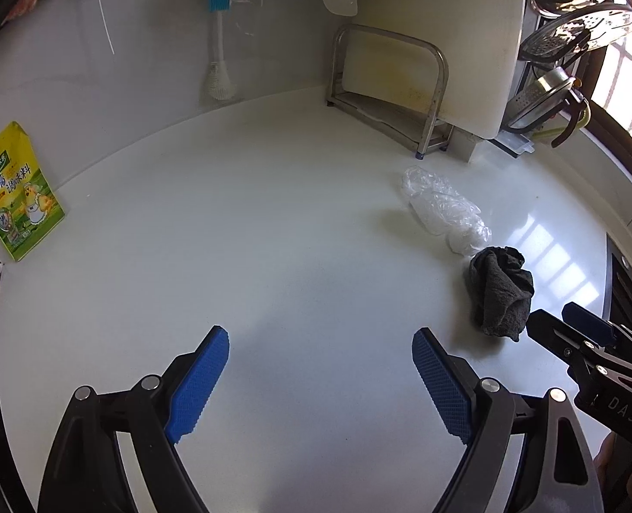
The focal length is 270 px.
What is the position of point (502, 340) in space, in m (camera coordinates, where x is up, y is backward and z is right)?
(-0.076, -0.186, 0.168)

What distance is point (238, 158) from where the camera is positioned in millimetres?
319

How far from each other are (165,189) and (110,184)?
11.0 cm

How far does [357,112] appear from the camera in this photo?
39.9cm

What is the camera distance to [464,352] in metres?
0.181

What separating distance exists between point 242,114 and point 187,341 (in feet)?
1.124

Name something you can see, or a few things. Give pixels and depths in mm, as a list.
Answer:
- wrap [444, 208]: 227 mm
- rag [500, 292]: 170 mm

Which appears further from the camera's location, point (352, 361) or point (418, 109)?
point (418, 109)

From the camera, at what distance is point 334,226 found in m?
0.254

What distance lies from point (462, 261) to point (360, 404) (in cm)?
17.1

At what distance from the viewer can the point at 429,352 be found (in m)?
0.095

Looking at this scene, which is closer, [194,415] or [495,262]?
[194,415]

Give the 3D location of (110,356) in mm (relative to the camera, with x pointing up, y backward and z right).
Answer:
(-82, -160, -172)

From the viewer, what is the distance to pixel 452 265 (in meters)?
0.233

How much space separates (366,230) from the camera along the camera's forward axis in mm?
253

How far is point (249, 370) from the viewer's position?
0.169m

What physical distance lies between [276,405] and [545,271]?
332mm

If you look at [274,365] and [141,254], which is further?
[141,254]
